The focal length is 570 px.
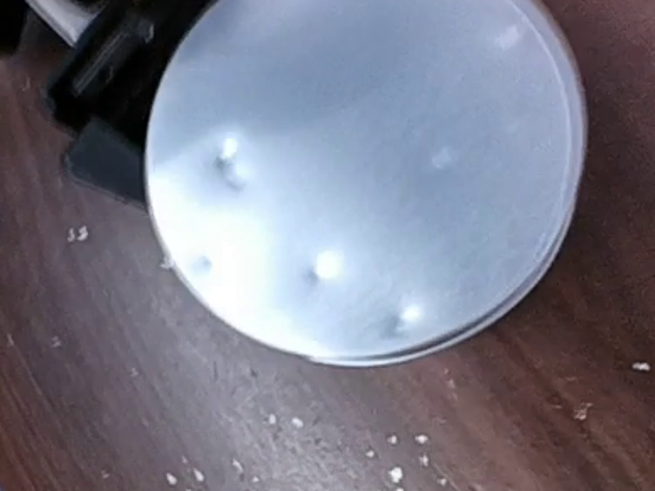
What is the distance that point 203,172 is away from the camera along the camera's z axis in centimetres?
10.8

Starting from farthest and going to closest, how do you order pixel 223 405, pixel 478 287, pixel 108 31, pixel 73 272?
pixel 73 272
pixel 223 405
pixel 108 31
pixel 478 287

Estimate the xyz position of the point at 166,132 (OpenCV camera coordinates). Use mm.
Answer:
(-33, -23, 112)

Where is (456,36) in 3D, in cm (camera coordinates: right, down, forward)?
(2.4, -3.8, 9.7)

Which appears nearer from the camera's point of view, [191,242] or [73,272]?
[191,242]

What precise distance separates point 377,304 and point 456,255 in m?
0.016

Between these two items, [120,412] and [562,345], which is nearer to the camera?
[562,345]

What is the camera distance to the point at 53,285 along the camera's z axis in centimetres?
24.8

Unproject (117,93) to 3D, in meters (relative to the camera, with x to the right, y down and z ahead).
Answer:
(-0.070, -0.051, 0.178)

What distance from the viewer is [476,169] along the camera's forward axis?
0.095 metres

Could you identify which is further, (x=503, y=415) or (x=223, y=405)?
(x=223, y=405)

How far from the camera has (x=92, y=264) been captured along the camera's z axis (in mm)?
242

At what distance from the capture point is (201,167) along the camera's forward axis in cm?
10.8

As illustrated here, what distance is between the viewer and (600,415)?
170 millimetres

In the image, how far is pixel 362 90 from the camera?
10.1cm

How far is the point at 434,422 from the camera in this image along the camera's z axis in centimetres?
18.7

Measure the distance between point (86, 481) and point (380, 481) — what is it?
5.28 inches

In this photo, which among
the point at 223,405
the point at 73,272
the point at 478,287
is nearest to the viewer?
the point at 478,287

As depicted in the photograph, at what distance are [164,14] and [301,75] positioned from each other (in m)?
0.079

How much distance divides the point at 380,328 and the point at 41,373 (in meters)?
0.211

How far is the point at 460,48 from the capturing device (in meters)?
0.097

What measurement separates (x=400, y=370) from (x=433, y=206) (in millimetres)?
110

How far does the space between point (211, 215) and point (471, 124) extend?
50mm
